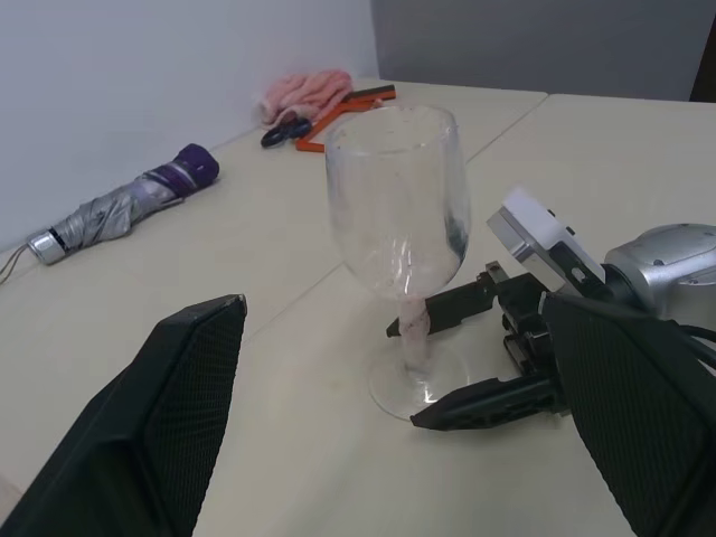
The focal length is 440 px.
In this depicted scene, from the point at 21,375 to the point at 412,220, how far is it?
366 millimetres

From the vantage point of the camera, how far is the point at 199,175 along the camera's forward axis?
58.5 centimetres

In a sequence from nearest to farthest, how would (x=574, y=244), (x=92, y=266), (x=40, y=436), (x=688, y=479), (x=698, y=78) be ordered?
(x=688, y=479) → (x=574, y=244) → (x=40, y=436) → (x=92, y=266) → (x=698, y=78)

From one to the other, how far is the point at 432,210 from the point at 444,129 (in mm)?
34

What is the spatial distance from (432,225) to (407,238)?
0.01 metres

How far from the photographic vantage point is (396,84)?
856 millimetres

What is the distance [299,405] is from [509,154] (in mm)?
403

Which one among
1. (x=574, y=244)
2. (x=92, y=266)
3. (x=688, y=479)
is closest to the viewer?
(x=688, y=479)

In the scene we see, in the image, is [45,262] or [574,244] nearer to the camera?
[574,244]

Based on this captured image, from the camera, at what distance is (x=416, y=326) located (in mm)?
260

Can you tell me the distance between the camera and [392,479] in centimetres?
24.7

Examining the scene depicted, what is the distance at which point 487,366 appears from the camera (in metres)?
0.30

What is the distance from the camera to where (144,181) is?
0.55 meters

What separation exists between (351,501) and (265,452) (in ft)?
0.21

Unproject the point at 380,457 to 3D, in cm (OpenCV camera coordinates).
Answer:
(1.2, 10.9, 25.9)

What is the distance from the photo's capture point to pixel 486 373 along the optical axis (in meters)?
0.29

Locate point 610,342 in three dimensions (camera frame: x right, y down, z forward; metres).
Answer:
(0.044, 0.013, 0.077)

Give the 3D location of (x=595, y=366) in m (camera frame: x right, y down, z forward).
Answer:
(0.044, 0.018, 0.082)

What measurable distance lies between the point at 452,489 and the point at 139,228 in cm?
47.1

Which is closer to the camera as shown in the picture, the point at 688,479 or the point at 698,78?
the point at 688,479

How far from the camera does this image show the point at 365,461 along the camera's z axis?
0.26 metres

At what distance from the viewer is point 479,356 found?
306 millimetres

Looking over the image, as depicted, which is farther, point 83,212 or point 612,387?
point 83,212
